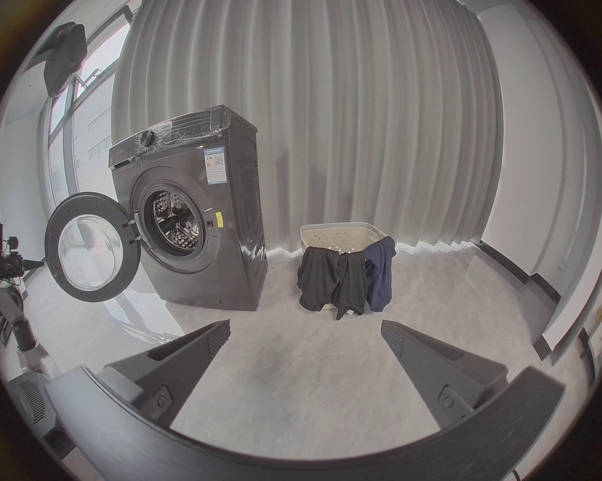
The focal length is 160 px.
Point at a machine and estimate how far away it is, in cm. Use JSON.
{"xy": [187, 214], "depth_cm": 82.0}
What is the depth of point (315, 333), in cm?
64.9
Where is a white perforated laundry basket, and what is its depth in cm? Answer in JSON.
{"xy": [341, 236], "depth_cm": 86.0}
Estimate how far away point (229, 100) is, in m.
0.72
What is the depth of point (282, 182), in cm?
101.1
